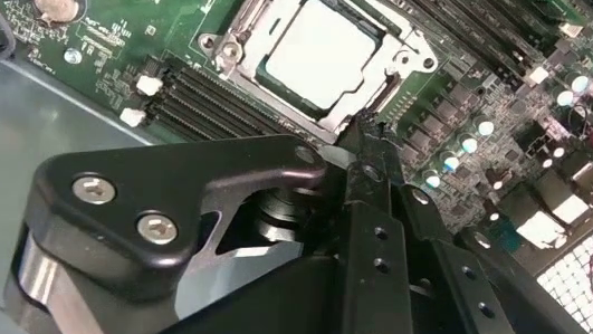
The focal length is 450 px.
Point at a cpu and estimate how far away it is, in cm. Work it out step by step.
Position in the image: (318, 48)
Opposite edges: (297, 94), (347, 19)
Size in pixels = sqrt((347 - 297)^2 + (94 - 19)^2) = 90 px
Physical size: about 4.4 cm
Depth = focal length * physical size / size in pixels = 450 * 4.4 / 90 = 22.0 cm
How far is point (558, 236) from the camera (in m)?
0.237
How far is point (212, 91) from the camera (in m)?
0.226
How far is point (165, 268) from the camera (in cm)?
6.6
